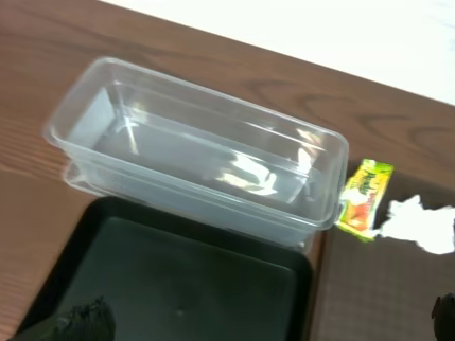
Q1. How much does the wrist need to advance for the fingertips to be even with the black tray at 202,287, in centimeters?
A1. Around 24.0 cm forward.

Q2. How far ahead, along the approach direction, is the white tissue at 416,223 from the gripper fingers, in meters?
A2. About 0.342 m, forward only.

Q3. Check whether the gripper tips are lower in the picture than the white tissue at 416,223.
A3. Yes.

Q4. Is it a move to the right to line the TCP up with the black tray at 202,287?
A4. no

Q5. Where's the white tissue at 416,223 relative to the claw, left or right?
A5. Right, as far as I can tell.

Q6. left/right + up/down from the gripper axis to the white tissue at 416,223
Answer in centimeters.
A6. The gripper should go 20.2 cm right and 18.1 cm down.

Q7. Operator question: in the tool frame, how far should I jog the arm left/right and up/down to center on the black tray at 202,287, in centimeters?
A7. The sideways and vertical offset from the gripper's axis to the black tray at 202,287 is 8.1 cm left and 20.6 cm down.

